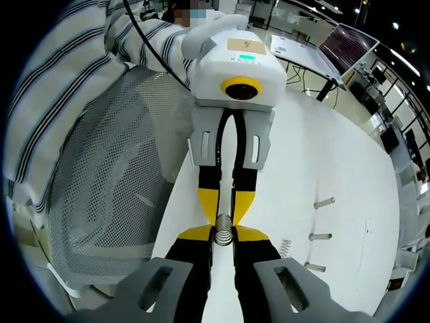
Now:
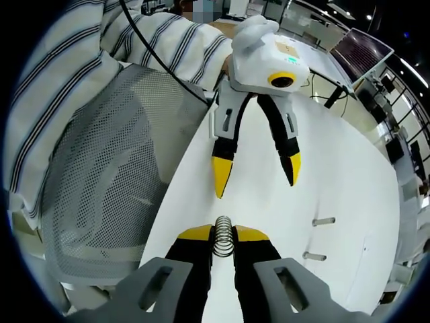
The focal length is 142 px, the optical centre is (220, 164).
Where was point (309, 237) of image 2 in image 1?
[312, 220]
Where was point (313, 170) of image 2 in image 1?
[309, 158]
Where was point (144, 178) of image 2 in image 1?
[151, 173]
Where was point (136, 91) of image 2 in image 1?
[141, 91]
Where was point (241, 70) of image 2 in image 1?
moved
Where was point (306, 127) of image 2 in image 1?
[299, 121]
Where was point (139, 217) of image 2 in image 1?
[147, 212]
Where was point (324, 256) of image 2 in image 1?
[330, 234]
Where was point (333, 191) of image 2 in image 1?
[330, 177]
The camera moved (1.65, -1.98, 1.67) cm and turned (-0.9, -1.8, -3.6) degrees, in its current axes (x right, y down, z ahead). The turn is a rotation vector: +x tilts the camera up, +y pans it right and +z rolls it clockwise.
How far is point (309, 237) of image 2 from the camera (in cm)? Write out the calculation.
Same point in image 1: (312, 220)
Lens distortion: too large to triangulate
Depth by eye ≈ 22.0 cm
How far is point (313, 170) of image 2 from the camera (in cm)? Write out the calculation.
Same point in image 1: (309, 158)
Lens distortion: too large to triangulate
Depth by eye ≈ 28.4 cm
